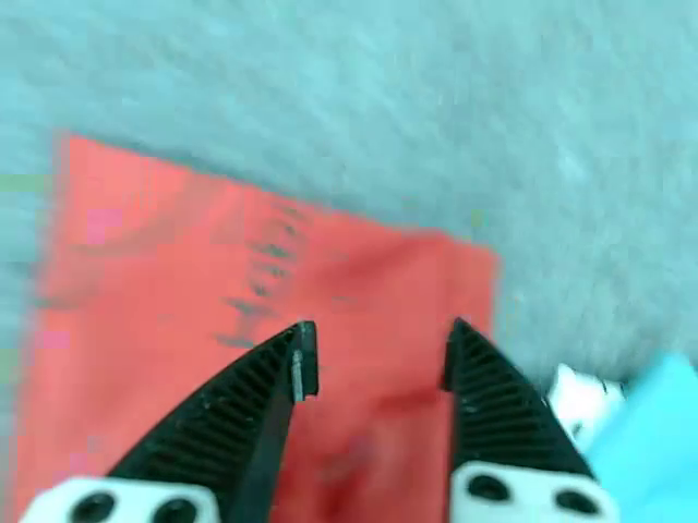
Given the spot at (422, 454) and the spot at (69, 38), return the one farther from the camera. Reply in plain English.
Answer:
Looks like the spot at (422, 454).
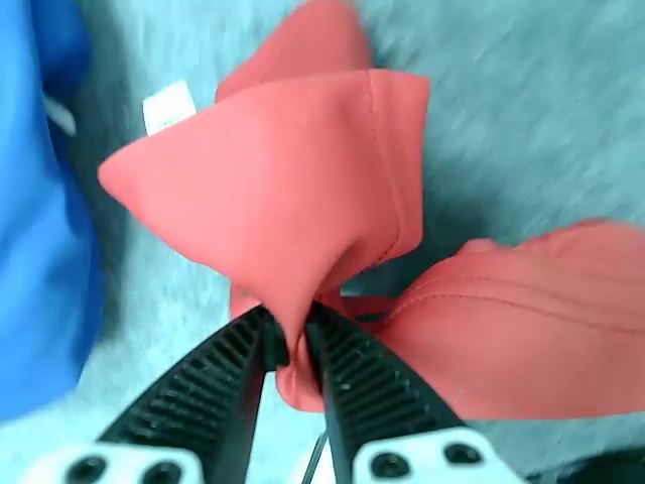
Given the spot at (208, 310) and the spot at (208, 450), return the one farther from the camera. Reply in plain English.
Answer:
Looks like the spot at (208, 310).
